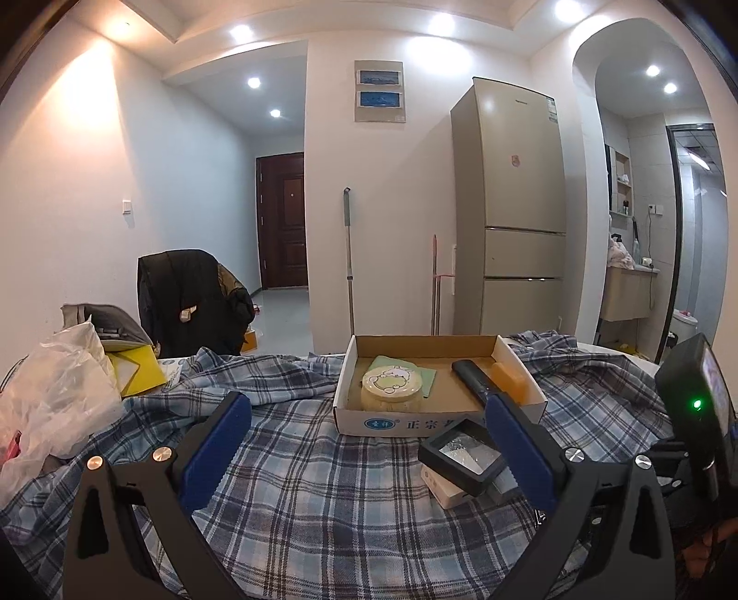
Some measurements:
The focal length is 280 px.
1. The tray at (414, 423) and the spot at pixel (552, 336): which one is nearer to the camera?
The tray at (414, 423) sits closer.
2. what depth is the spot at pixel (467, 310) at
(Unit: inches)
I'd estimate 62.3 inches.
3. For this image, is the spot at pixel (272, 165) less than 210 inches away from the camera?
yes
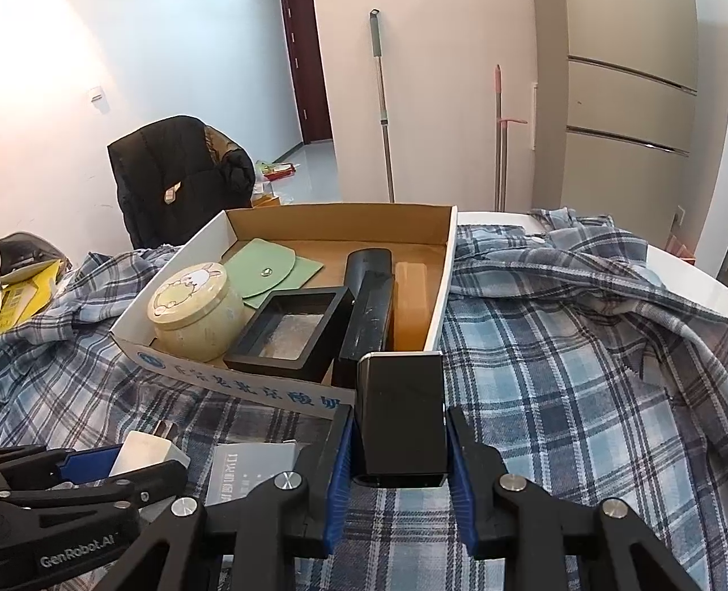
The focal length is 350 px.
4. The blue plaid cloth at (594, 390) and the spot at pixel (243, 206): which one is nearer to the camera?
The blue plaid cloth at (594, 390) sits closer.
5. what depth is the black glossy box at (401, 419) at
(Unit: inches)
I'd estimate 3.9 inches.
6. For this image, is the cardboard box at (441, 300) less than 20 inches away from the camera?
yes
